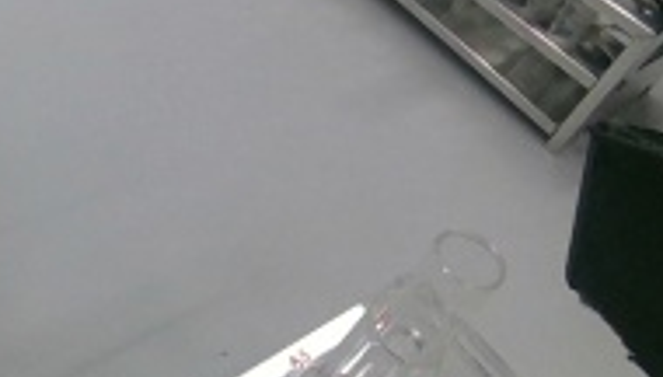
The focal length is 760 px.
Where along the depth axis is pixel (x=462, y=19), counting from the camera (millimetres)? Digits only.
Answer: 391
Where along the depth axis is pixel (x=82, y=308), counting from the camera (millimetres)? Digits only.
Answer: 236
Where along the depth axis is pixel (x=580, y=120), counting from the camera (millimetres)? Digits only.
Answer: 361
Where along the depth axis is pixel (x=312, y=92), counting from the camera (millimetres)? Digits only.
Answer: 345
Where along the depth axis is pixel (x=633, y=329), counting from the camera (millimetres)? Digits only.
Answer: 101
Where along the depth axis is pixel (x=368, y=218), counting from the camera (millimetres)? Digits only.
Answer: 307
